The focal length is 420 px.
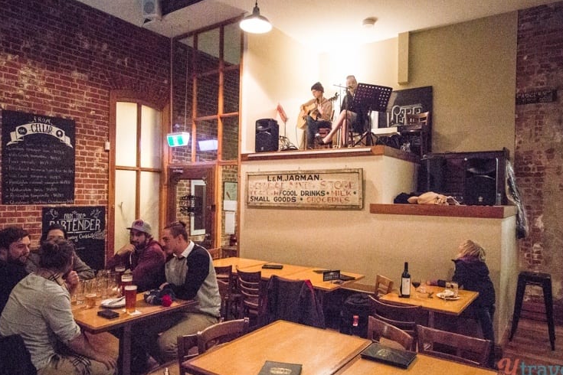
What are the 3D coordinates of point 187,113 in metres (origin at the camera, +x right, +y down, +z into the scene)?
(-1.64, -1.29, 7.39)

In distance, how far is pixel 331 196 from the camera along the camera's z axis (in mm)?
5466

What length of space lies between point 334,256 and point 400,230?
0.98 meters

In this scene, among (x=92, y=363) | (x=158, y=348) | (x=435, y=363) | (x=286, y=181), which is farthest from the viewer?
(x=286, y=181)

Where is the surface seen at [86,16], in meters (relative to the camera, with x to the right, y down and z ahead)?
(-2.77, -2.43, 6.02)

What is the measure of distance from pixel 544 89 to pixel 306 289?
15.3ft

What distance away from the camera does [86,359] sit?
8.87 feet

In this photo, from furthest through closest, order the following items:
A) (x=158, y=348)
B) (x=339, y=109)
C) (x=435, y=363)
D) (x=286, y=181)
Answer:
(x=339, y=109)
(x=286, y=181)
(x=158, y=348)
(x=435, y=363)

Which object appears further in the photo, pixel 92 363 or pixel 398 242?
pixel 398 242

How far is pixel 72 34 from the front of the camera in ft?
19.2

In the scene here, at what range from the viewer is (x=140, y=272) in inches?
147

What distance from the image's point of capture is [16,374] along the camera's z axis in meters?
2.28

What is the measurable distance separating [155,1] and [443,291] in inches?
213

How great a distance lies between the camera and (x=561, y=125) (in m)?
5.72

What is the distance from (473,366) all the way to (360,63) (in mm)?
6211

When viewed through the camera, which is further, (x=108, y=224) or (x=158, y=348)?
(x=108, y=224)

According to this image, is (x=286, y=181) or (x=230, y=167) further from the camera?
(x=230, y=167)

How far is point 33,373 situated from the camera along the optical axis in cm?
239

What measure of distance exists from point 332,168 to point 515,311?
106 inches

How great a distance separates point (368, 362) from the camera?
2209mm

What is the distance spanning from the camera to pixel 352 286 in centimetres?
498

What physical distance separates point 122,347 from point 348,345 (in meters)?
1.64

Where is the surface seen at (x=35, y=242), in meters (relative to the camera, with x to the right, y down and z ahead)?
(-3.15, 0.70, 5.41)
